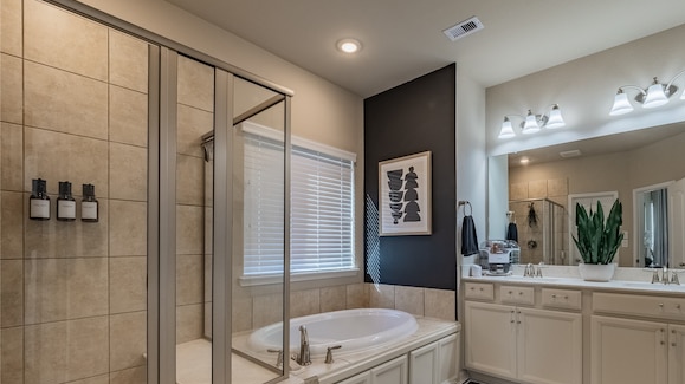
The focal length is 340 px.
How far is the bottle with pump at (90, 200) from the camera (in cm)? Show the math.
Opposite edges: (90, 183), (90, 222)
Actual size ≈ 21.6 cm
Size in pixels = 222 − 183 = 39 px
Depth = focal length × actual size / size in pixels = 340 × 21.6 / 39 = 188.3 cm
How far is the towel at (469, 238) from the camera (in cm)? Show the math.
Opposite edges: (468, 215), (470, 255)
Actual size ≈ 35.4 cm
Size in pixels = √((470 − 468)² + (255 − 215)²) = 40 px
Depth = focal length × actual size / size in pixels = 340 × 35.4 / 40 = 300.9 cm
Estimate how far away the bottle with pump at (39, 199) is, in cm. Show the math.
Opposite edges: (40, 177), (39, 220)
Actual size ≈ 21.7 cm
Size in pixels = √((40 − 39)² + (220 − 177)²) = 43 px
Depth = focal length × actual size / size in pixels = 340 × 21.7 / 43 = 171.6 cm
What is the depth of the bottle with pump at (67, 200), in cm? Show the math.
Opposite edges: (66, 181), (66, 221)
Actual size ≈ 21.4 cm
Size in pixels = 221 − 181 = 40 px
Depth = focal length × actual size / size in pixels = 340 × 21.4 / 40 = 181.9 cm
